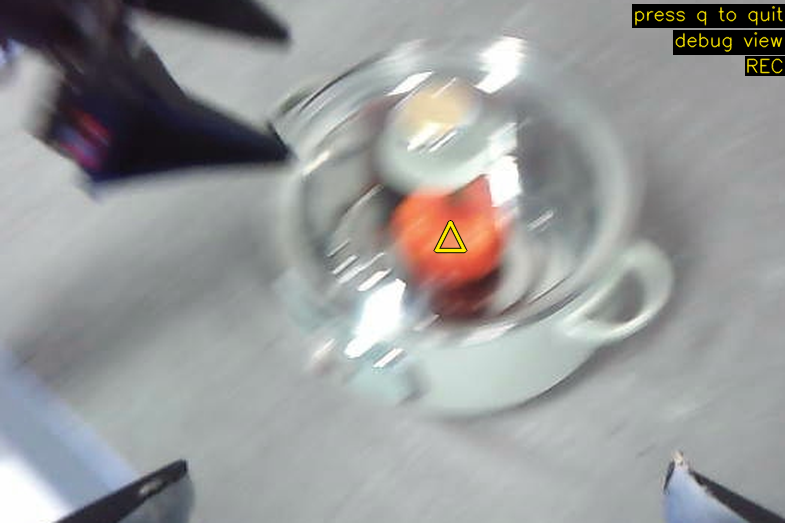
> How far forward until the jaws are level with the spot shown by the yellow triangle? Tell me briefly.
Looks like 342 mm.
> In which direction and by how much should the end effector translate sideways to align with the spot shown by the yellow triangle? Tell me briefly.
14 mm right.
